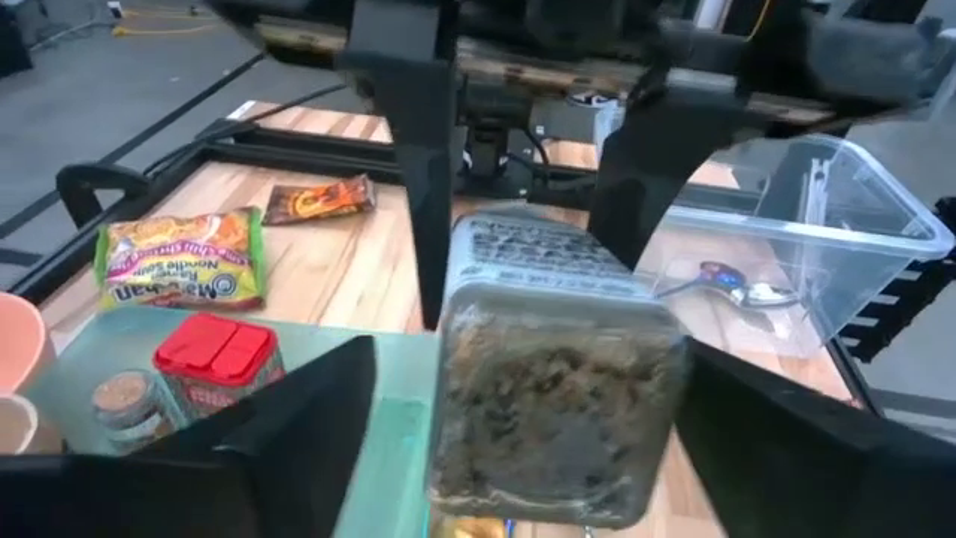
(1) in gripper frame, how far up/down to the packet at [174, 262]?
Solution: Move 0.078 m down.
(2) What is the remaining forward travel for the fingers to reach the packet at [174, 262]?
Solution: 0.299 m from the fingertips.
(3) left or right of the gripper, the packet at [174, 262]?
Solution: Confirmed: left.
